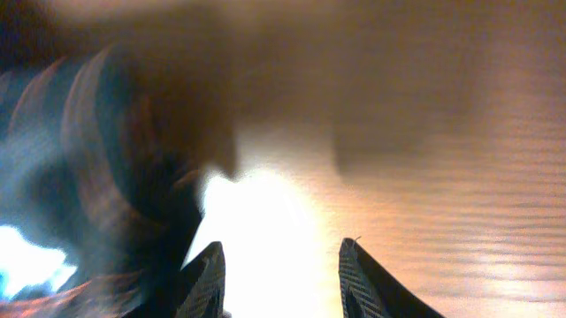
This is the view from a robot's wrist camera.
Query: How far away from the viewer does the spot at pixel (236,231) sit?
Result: 126 millimeters
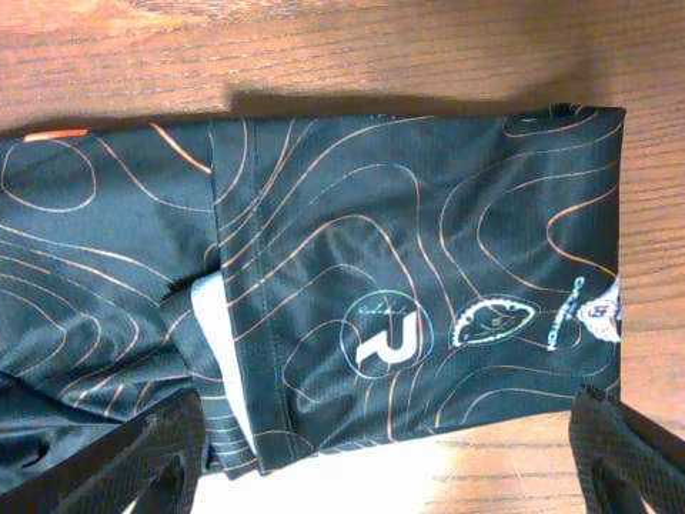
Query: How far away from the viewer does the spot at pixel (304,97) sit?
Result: 209 millimeters
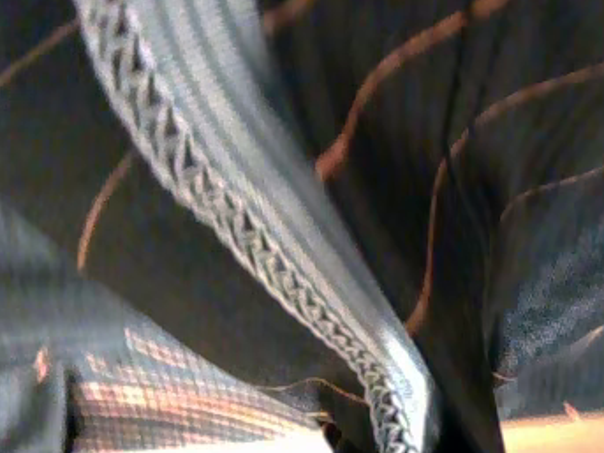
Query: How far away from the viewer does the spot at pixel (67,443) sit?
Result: 150 millimeters
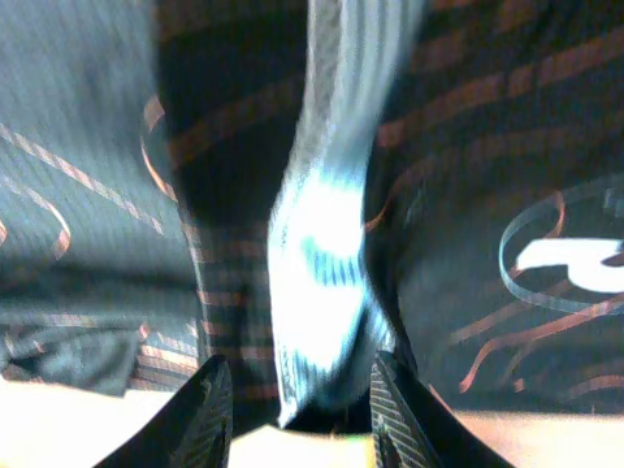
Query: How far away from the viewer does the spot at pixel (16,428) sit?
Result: 207 millimeters
